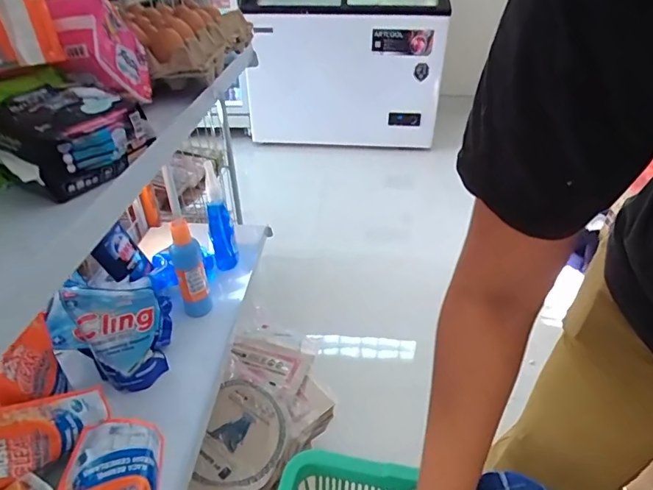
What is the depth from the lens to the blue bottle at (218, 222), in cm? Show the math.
Edges: (208, 160), (227, 270)
True size parallel to the image plane: about 22.8 cm
Apparent size = sqrt((227 - 208)^2 + (270 - 160)^2) = 112 px
Focal length: about 450 px
Distance from the camera = focal length * true size / apparent size = 450 * 22.8 / 112 = 91.6 cm
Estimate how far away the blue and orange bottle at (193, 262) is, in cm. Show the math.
Edges: (177, 219), (202, 316)
True size parallel to the image plane: about 17.6 cm
Apparent size = sqrt((202 - 177)^2 + (316 - 219)^2) = 100 px
Distance from the camera = focal length * true size / apparent size = 450 * 17.6 / 100 = 79.2 cm
